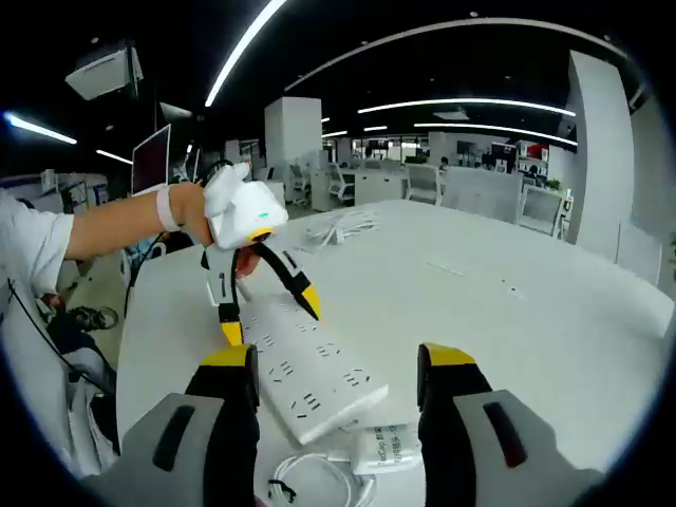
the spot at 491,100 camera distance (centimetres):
296.7
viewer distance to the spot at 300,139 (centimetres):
437.7
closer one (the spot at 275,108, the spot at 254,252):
spot at 254,252
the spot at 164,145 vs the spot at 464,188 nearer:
spot at 164,145
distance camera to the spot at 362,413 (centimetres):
16.3
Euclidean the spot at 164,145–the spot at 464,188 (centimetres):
141.8
